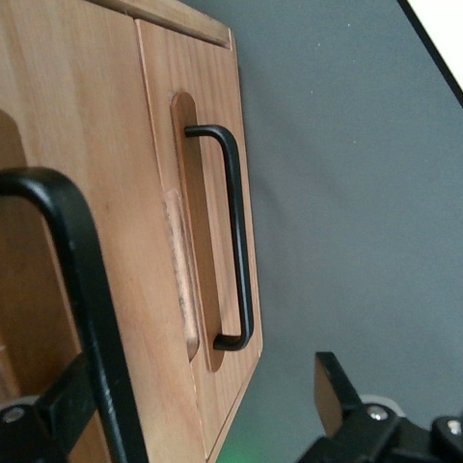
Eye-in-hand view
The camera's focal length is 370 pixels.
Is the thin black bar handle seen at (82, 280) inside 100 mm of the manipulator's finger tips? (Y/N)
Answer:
Y
